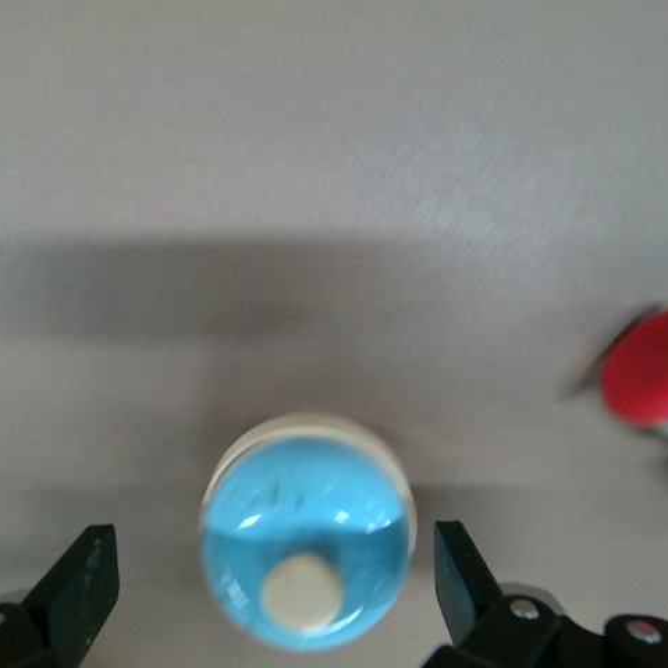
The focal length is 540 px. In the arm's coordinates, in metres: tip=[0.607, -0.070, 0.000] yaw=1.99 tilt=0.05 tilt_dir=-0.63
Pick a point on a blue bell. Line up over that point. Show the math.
Blue bell: at (305, 542)
Spot straight below the gripper: (275, 532)
Error right in the image ≈ 0.011 m
Error up in the image ≈ 0.014 m
Image right, in the arm's axes = (cos(yaw), sin(yaw)) = (cos(1.99), sin(1.99)) = (-0.407, 0.913)
Image up, in the arm's axes = (-sin(yaw), cos(yaw)) = (-0.913, -0.407)
Move = error right * image right + error up * image up = 0.011 * (-0.407, 0.913) + 0.014 * (-0.913, -0.407) = (-0.017, 0.004) m
Target = tip + move = (0.607, -0.070) + (-0.017, 0.004) = (0.590, -0.066) m
Length of the move = sqrt((-0.017)^2 + 0.004^2) = 0.017 m
Lined up before the move (within 0.02 m)? 0.017 < 0.02, so yes
